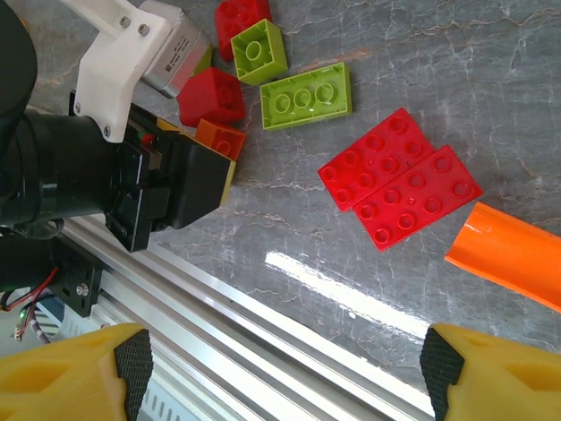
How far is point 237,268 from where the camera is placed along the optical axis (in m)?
0.284

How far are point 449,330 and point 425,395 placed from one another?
0.161 meters

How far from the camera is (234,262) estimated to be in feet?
0.934

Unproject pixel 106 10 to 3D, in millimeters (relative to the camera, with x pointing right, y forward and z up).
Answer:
(-87, 174, 100)

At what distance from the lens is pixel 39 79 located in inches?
17.26

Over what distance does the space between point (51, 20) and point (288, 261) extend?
0.419 meters

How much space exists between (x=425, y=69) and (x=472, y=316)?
0.145m

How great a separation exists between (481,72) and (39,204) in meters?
0.239

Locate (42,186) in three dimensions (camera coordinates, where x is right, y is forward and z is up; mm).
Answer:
(-112, 165, 11)

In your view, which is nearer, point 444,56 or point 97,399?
point 97,399

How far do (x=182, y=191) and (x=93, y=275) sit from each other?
0.768 ft

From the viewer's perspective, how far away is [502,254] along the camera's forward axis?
16.6 cm

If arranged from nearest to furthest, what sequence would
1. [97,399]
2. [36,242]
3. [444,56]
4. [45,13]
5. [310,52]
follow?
[97,399] → [444,56] → [310,52] → [36,242] → [45,13]

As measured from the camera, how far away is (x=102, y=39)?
0.182 meters

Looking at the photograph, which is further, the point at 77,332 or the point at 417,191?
the point at 77,332

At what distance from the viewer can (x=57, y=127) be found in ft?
0.569

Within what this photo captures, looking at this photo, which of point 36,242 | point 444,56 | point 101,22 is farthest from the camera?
point 36,242

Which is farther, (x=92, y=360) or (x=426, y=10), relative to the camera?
(x=426, y=10)

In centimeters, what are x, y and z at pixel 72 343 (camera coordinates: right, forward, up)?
(-4.6, 7.7, -2.9)

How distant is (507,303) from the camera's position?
187mm

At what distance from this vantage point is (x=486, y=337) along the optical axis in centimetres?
8.0

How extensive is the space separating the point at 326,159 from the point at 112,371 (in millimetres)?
191

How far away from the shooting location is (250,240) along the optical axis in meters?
0.276
